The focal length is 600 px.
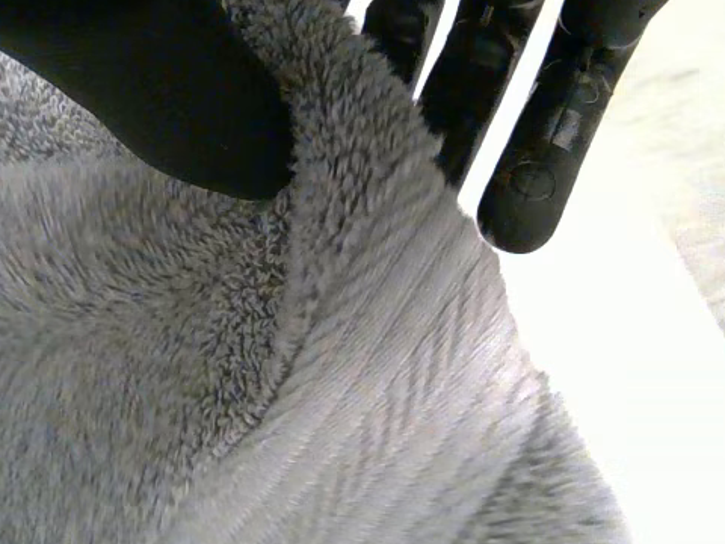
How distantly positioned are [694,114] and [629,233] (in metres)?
0.16

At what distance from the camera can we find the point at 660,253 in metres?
0.57

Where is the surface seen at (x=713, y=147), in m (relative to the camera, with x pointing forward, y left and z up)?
(0.578, -0.336, 0.120)

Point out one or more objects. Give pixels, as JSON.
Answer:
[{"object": "towel", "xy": [156, 377]}]

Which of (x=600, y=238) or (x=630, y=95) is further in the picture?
(x=630, y=95)

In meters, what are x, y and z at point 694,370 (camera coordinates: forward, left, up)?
(0.474, -0.254, -0.076)

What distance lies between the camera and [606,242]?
19.56 inches

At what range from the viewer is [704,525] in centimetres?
36.8

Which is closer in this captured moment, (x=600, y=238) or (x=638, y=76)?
(x=600, y=238)

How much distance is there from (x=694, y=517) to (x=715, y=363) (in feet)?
0.60

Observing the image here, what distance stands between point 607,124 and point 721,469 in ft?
1.27

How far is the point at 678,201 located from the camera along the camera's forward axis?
1.966ft

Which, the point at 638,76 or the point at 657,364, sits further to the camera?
the point at 638,76

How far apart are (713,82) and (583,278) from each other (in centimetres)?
30.2

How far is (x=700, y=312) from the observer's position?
551 millimetres

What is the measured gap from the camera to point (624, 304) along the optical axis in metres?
0.46

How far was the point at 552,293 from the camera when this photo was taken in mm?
396

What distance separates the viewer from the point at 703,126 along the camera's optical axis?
23.17 inches
